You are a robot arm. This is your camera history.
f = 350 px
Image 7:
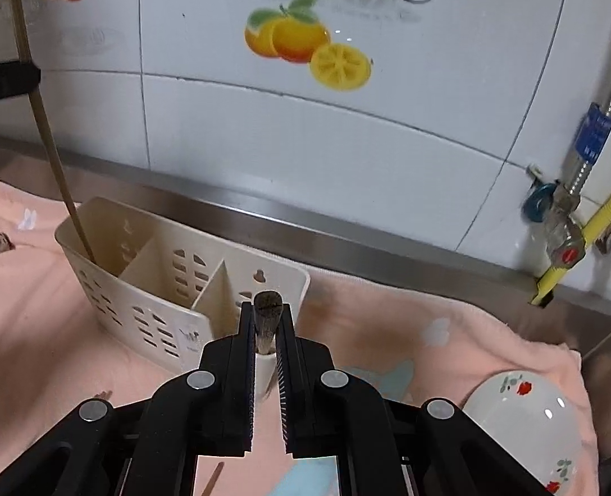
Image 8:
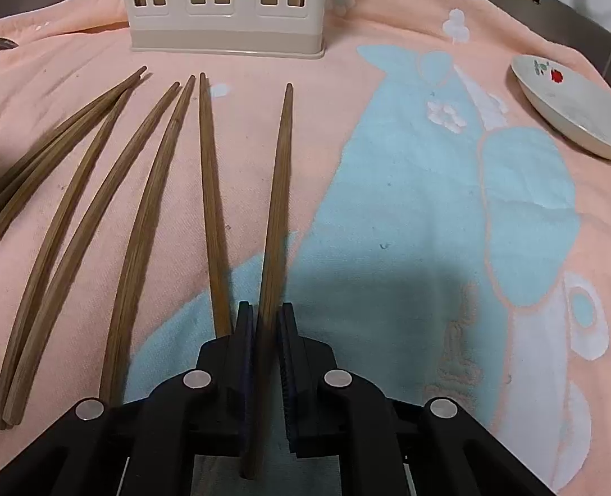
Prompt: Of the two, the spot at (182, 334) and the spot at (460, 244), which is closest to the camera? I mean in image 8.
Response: The spot at (182, 334).

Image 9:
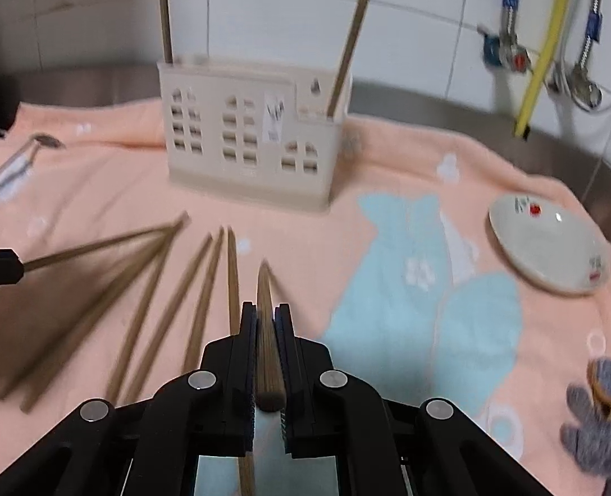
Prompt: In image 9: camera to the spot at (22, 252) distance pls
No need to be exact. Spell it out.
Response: Ten inches.

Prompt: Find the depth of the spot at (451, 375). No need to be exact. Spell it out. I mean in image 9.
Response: Nine inches.

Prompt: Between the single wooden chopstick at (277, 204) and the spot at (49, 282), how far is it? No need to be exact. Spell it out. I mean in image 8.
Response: Five inches.

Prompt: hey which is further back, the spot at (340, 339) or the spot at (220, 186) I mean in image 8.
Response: The spot at (220, 186).

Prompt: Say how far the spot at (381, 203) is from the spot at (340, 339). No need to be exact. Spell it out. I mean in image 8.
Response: Three inches.

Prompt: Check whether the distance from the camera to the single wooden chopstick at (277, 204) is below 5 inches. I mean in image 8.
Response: Nope.

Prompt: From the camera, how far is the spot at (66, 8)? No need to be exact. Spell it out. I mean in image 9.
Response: Fourteen inches.

